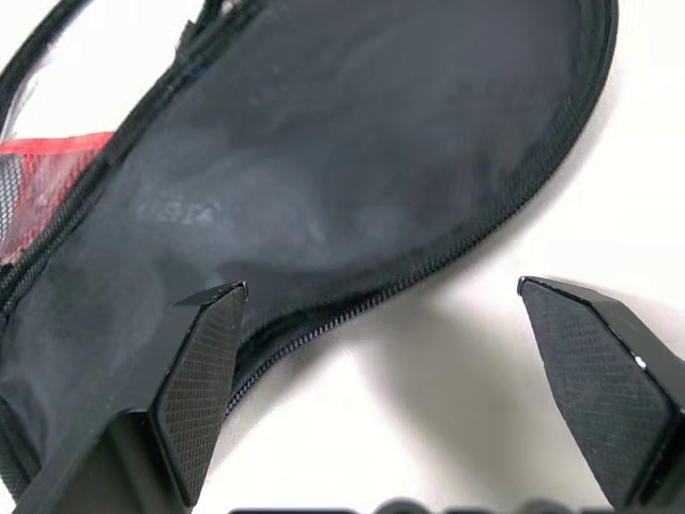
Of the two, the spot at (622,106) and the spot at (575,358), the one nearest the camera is the spot at (575,358).
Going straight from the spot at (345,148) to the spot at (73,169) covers 15 cm.
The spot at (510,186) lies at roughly 12 cm from the camera.
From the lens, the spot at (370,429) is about 12 cm away.
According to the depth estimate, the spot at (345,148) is 14 cm from the camera.
